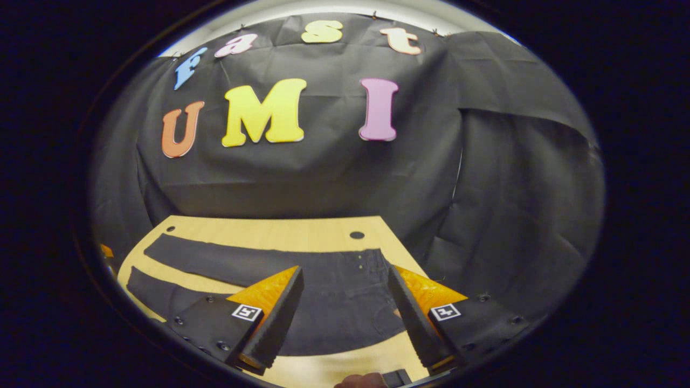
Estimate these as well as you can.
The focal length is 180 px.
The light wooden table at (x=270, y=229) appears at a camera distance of 0.631 meters.
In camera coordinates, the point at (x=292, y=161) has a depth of 0.606 meters.
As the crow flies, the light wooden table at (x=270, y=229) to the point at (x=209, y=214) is 0.355 meters.
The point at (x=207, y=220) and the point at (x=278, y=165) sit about 0.503 meters from each other.
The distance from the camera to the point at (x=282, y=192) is 0.650 meters.
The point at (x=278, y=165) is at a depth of 0.601 meters.
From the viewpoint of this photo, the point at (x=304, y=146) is 0.594 meters away.
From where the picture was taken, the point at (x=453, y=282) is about 0.754 meters away.
